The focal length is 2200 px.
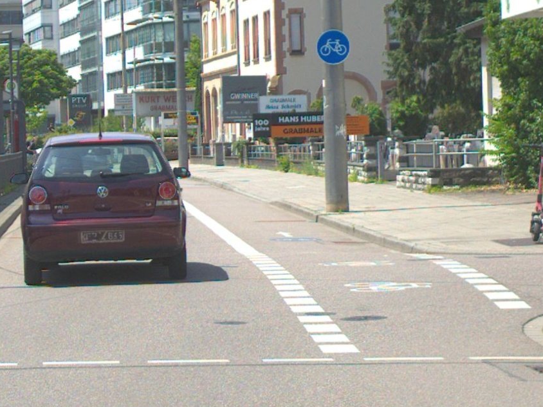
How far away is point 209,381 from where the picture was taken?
13682 mm

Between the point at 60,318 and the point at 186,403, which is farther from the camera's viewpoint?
the point at 60,318

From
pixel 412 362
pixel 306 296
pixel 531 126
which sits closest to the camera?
pixel 412 362

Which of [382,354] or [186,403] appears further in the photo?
[382,354]

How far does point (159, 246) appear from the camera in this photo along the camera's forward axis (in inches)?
812

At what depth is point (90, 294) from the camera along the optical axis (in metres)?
20.9

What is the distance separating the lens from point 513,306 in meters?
18.7

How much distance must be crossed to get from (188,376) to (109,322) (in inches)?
154

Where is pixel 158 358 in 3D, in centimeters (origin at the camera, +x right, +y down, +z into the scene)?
(-77, 105, 1504)

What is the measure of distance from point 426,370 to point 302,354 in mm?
1255

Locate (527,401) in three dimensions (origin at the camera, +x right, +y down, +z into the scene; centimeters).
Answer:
(144, 111, 1256)

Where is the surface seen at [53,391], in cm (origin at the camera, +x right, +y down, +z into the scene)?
(-130, 111, 1310)

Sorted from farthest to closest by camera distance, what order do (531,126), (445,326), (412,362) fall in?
(531,126), (445,326), (412,362)

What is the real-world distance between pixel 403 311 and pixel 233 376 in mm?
4465

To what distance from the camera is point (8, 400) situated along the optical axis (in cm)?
1269

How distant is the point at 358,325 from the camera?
1717 cm

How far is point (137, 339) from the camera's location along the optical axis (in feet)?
53.4

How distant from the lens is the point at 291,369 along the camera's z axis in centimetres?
1429

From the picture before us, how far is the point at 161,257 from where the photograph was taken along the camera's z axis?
67.4 feet

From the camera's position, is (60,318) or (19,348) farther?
(60,318)

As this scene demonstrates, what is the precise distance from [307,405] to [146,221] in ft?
27.7

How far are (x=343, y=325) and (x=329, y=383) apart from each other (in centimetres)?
389

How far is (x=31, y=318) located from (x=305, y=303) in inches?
98.1
